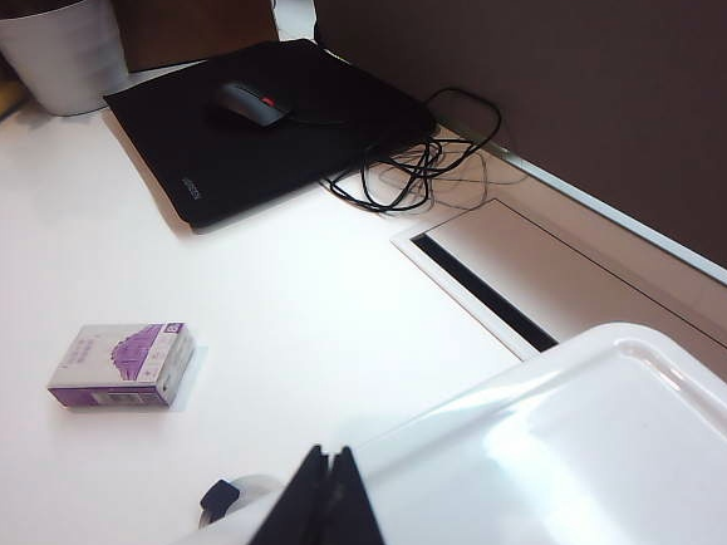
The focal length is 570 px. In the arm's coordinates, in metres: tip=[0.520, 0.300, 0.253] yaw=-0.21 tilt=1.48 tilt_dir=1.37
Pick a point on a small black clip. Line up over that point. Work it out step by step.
Small black clip: at (220, 496)
Spot straight below the gripper: below the picture
Offset right in the picture ≈ -0.093 m
Offset up in the picture ≈ 0.108 m
Picture right, in the arm's axes = (cos(yaw), sin(yaw)) = (cos(-0.21), sin(-0.21)) = (0.978, -0.208)
Picture up, in the arm's axes = (-sin(yaw), cos(yaw)) = (0.208, 0.978)
Move = offset right * picture right + offset up * picture up = -0.093 * (0.978, -0.208) + 0.108 * (0.208, 0.978) = (-0.068, 0.125) m
New position = tip + move = (0.520, 0.300) + (-0.068, 0.125) = (0.452, 0.425) m
Distance to move = sqrt((-0.068)^2 + 0.125^2) = 0.142 m
Lined up already (within 0.02 m)? 0.142 >= 0.02, so no
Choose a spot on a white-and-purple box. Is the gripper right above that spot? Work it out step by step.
White-and-purple box: at (122, 366)
Spot straight below the gripper: below the picture
Offset right in the picture ≈ -0.177 m
Offset up in the picture ≈ 0.191 m
Picture right, in the arm's axes = (cos(yaw), sin(yaw)) = (cos(-0.21), sin(-0.21)) = (0.978, -0.208)
Picture up, in the arm's axes = (-sin(yaw), cos(yaw)) = (0.208, 0.978)
Move = offset right * picture right + offset up * picture up = -0.177 * (0.978, -0.208) + 0.191 * (0.208, 0.978) = (-0.133, 0.224) m
New position = tip + move = (0.520, 0.300) + (-0.133, 0.224) = (0.387, 0.524) m
Distance to move = sqrt((-0.133)^2 + 0.224^2) = 0.261 m
Lined up (within 0.02 m)? 0.261 >= 0.02, so no
